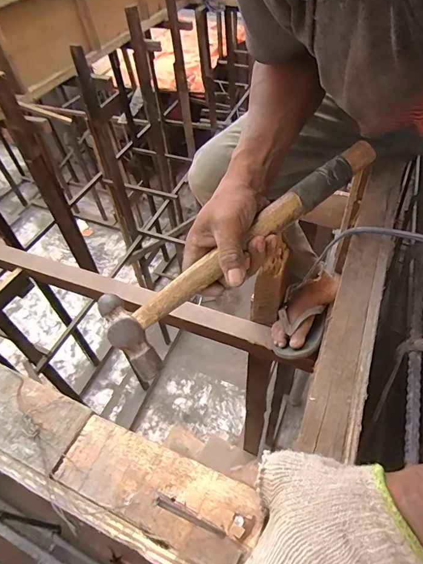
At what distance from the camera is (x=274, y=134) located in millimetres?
385

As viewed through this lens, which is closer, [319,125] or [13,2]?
[319,125]

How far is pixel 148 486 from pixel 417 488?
0.617 feet

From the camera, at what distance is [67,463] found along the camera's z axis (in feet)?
1.000

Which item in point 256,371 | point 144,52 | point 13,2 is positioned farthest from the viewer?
point 144,52

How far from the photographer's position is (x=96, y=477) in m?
0.296

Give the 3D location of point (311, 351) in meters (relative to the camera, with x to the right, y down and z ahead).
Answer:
(0.202, 0.139, 0.716)

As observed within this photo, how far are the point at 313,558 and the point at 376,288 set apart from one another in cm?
26.1

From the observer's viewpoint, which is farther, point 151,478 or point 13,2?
point 13,2

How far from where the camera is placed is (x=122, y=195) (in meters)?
2.632

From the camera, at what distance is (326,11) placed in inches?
8.78

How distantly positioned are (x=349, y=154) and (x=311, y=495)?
0.315m

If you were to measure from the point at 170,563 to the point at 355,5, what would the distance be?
38.6cm

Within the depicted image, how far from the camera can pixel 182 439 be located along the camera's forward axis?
175.0 centimetres

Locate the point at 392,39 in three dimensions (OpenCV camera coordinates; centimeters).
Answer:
(11.0, -14.7, 20.0)

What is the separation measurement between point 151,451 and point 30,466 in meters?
0.100

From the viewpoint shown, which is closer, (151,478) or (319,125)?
(151,478)

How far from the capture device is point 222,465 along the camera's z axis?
1593mm

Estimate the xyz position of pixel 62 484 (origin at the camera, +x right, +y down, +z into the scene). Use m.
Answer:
(-0.117, 0.159, 0.297)

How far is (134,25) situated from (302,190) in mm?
2555

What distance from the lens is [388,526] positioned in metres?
0.212

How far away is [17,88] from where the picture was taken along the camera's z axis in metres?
1.661

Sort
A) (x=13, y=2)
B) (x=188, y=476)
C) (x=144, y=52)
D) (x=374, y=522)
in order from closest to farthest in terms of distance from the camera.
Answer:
1. (x=374, y=522)
2. (x=188, y=476)
3. (x=13, y=2)
4. (x=144, y=52)
